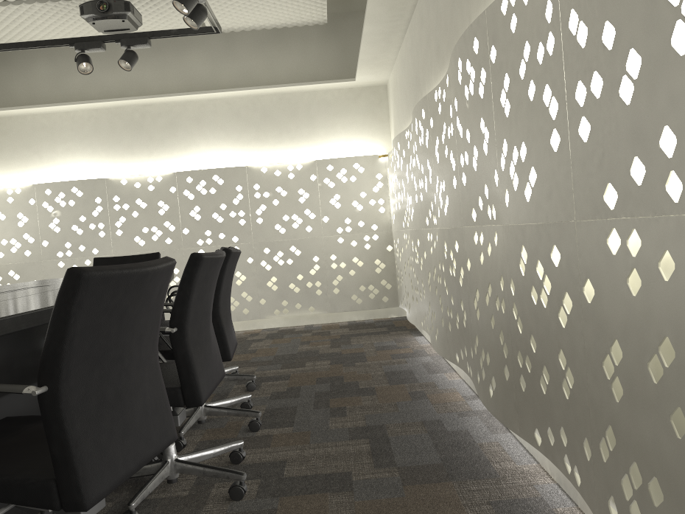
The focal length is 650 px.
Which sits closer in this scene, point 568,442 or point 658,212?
point 658,212

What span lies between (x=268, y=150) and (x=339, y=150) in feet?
2.01

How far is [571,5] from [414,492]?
136 centimetres

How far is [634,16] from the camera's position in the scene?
1.06 meters

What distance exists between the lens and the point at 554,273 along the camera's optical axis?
5.02 feet

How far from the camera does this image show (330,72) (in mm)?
5645

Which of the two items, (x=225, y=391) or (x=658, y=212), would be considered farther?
(x=225, y=391)

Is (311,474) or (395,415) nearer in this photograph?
(311,474)

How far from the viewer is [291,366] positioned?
3953mm

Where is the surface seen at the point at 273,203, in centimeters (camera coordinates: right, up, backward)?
(-58, 45, -553)

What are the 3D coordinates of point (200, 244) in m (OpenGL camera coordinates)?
(-1.23, 0.11, -5.68)

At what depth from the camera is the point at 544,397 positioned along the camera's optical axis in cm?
175

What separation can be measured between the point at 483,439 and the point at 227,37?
441 centimetres

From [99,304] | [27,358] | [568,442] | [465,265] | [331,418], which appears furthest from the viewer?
[331,418]

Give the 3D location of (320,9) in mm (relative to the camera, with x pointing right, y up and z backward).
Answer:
(-172, 1890, -4996)

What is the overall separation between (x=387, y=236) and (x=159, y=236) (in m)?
1.93

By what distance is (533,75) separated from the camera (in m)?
1.59

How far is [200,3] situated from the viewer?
3372mm

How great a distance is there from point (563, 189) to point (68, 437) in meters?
1.12

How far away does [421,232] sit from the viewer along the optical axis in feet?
12.4

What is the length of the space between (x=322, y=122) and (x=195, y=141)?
3.66 ft

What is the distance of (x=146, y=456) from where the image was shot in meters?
1.42

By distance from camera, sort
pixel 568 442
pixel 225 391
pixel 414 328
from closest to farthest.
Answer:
1. pixel 568 442
2. pixel 225 391
3. pixel 414 328
